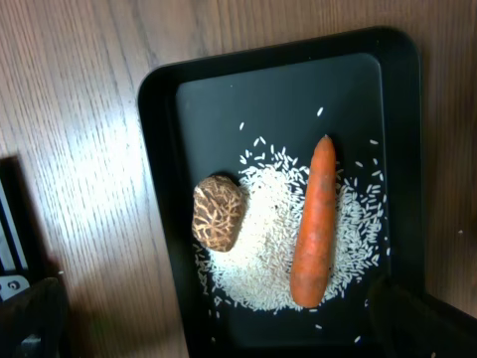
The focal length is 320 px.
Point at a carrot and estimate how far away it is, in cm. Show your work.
Pixel: (311, 258)
Edges: (305, 307), (329, 137)
Size in the image = √((329 - 305)² + (307 - 137)²) = 172 px
Real size ≈ 13.5 cm
Depth = focal length × real size / size in the image = 320 × 13.5 / 172 = 25.1 cm
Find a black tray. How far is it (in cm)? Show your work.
Pixel: (349, 73)
Edges: (164, 229), (420, 183)
Size in the image = √((420 - 164)² + (229 - 183)²) = 260 px
Real size ≈ 18.8 cm
Depth = focal length × real size / size in the image = 320 × 18.8 / 260 = 23.1 cm
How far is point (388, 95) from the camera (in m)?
0.234
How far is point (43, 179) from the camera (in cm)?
29.9
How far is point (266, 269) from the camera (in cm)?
28.0
